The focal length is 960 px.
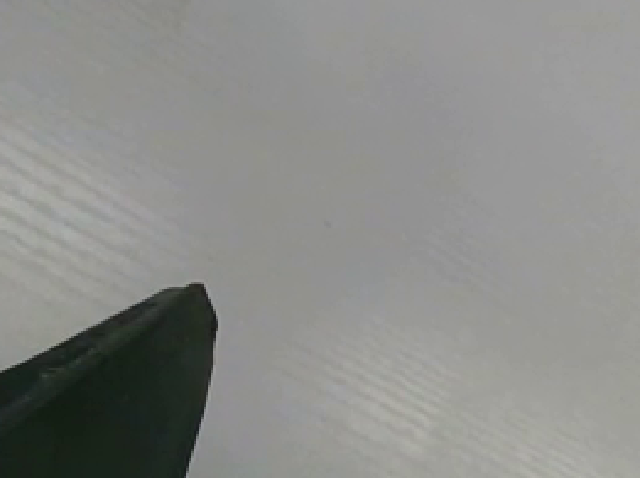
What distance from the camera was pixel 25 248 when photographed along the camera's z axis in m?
0.288

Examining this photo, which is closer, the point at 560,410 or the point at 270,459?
the point at 270,459

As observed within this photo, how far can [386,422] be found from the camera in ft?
1.026

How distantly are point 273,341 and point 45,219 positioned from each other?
0.074 m

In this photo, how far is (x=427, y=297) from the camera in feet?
1.051

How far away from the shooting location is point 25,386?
11.1 cm

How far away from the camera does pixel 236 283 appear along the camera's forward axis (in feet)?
0.995

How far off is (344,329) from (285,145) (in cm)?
6.1

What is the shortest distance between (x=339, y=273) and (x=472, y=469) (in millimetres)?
80

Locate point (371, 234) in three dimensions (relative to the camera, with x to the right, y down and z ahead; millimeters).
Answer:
(17, -2, 316)

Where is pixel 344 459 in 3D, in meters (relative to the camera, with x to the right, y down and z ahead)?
(0.008, 0.069, 0.308)

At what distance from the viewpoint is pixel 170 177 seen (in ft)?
0.984

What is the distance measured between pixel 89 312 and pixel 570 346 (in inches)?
6.28

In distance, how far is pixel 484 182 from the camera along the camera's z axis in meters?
0.330

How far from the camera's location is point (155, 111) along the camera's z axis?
30.0 centimetres

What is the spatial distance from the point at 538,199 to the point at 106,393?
24.0 centimetres

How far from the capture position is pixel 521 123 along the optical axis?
33.6 cm

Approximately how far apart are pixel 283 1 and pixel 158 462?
0.208 meters

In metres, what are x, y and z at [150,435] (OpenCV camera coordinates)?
(-0.021, 0.026, 0.133)
